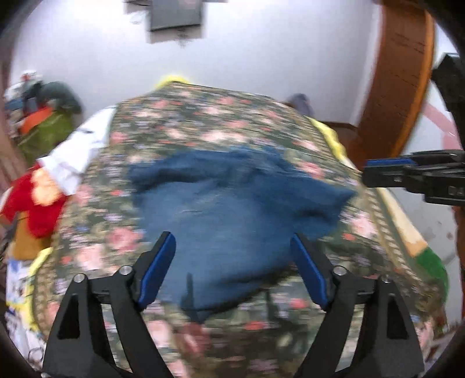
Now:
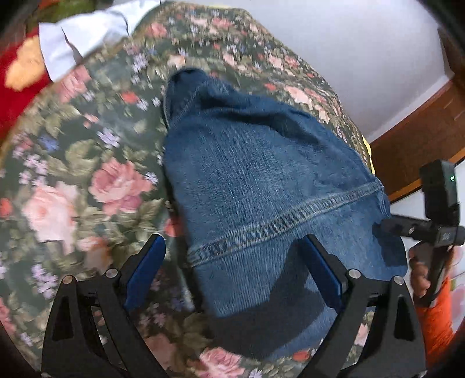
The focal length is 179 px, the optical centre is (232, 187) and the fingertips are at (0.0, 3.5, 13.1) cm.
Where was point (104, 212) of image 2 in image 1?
[118, 254]
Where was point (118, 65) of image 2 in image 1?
[103, 176]
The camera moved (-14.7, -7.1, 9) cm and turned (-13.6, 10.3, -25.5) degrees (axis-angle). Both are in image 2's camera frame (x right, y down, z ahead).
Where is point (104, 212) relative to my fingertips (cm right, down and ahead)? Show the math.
Match in image 1: (118, 254)
Lens distortion: noticeable, but triangulation still works here
Without the rotation = (118, 254) rotated by (13.6, -10.3, 25.5) degrees = (60, 148)
Parallax in y = 148 − 212 = -64 px
Pixels from centre = 148 − 187 = -39 px
Depth = (focal length × move down − pixels from centre × move ahead) / parallax = (179 × (-7.1) − (-39) × 9) / (-64) = (-1270.9 − (-351)) / (-64) = -919.9 / (-64) = 14.4 cm
Right of the camera ≈ -12.9 cm
Down from the camera ≈ 2.6 cm
From the fingertips = (right, down, depth) − fingertips = (-12.9, 2.6, 14.4) − (0.0, 3.5, 13.1) = (-12.9, -0.9, 1.3) cm
Would the fingertips close on that exact spot? no
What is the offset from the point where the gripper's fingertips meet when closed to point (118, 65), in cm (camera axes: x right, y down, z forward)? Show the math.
Match in image 1: (103, 176)
Lens distortion: too large to triangulate
Depth ≈ 16.1 cm
Right of the camera ≈ -15.4 cm
Down from the camera ≈ -16.3 cm
From the fingertips = (right, down, depth) − fingertips = (-15.4, -16.3, 16.1) − (0.0, 3.5, 13.1) = (-15.4, -19.8, 3.0) cm
Would the fingertips close on that exact spot? no
